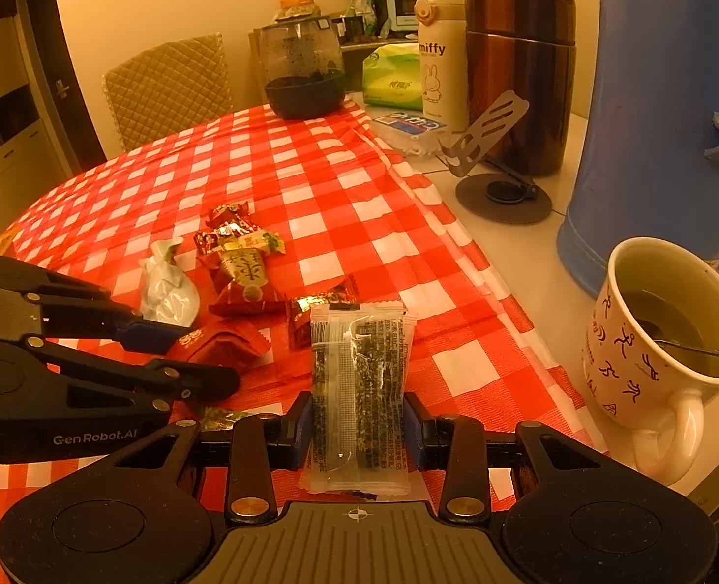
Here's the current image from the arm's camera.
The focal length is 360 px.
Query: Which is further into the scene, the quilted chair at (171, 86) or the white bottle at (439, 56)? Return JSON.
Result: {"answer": "quilted chair"}
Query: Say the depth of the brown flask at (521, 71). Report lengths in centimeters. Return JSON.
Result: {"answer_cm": 27.3}
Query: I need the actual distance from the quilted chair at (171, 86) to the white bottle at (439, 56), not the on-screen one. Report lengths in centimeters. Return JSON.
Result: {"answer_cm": 102.7}
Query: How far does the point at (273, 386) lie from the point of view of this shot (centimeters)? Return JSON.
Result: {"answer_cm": 19.0}
